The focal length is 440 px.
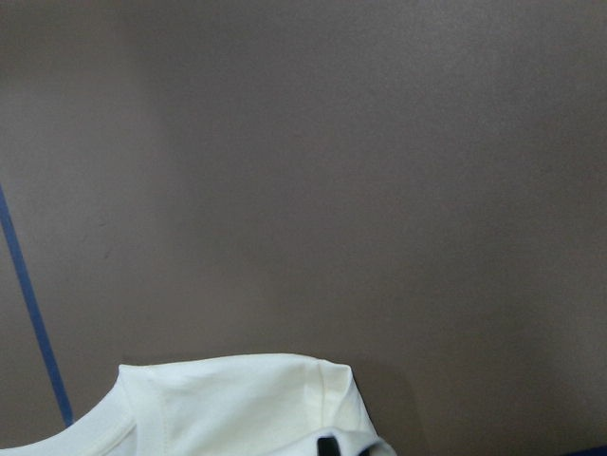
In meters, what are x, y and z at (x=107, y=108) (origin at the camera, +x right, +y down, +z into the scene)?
(-0.130, -0.078, 0.289)

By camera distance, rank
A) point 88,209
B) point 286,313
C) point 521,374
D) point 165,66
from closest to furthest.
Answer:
point 521,374 < point 286,313 < point 165,66 < point 88,209

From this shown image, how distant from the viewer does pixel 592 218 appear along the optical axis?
0.203m

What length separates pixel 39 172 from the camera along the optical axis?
0.308 metres

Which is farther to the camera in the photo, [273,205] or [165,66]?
[165,66]

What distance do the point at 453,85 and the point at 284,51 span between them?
3.77 inches

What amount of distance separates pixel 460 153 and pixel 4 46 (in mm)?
327

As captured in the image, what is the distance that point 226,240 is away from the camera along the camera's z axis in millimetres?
263

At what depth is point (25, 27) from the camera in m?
0.312

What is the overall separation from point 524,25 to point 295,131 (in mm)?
125

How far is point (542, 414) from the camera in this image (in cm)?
20.9

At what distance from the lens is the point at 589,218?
203 mm

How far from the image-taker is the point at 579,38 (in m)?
0.204

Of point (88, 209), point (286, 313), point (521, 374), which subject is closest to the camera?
point (521, 374)

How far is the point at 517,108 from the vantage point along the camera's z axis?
0.212 meters

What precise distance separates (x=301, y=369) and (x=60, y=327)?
17.8 centimetres

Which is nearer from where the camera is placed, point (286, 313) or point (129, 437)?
point (286, 313)

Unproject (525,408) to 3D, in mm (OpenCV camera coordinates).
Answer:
(107, 88, 212)

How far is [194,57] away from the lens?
0.268m

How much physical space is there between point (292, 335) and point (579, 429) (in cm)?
14.7

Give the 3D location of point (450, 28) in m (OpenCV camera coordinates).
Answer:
(0.073, -0.100, 0.222)

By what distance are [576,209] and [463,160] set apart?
56 millimetres

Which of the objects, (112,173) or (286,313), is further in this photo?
(112,173)
